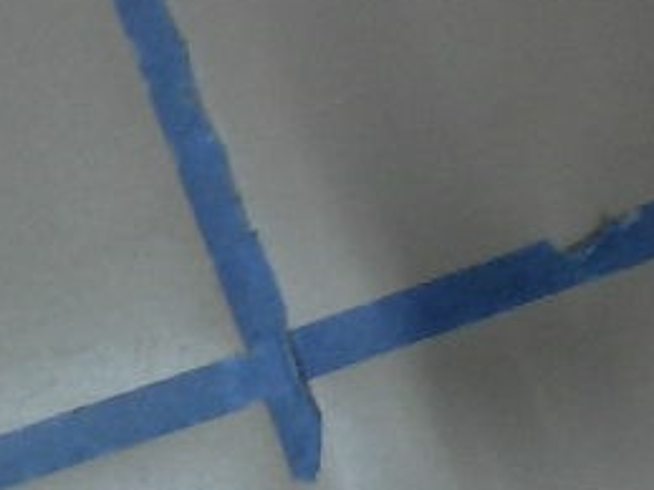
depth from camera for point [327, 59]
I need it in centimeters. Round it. 21 centimeters
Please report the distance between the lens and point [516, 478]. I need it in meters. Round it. 0.22 meters
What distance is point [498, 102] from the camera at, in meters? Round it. 0.21 meters
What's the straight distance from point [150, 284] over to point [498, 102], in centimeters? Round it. 7 centimeters
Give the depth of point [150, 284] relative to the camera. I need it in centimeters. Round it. 22 centimeters
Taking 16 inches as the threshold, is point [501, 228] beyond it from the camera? Nope
